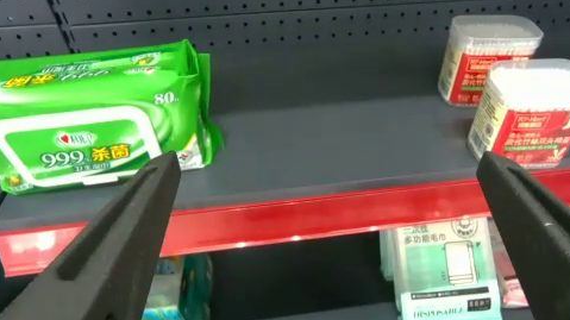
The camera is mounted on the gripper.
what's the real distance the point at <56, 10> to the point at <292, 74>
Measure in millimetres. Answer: Roughly 309 millimetres in a straight line.
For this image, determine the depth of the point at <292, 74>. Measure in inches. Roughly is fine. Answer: About 20 inches.
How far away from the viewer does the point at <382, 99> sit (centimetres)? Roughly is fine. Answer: Around 45 centimetres.
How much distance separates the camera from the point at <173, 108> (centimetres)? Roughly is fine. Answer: Approximately 31 centimetres.
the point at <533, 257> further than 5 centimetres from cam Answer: yes
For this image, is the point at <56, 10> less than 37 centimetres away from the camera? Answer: no
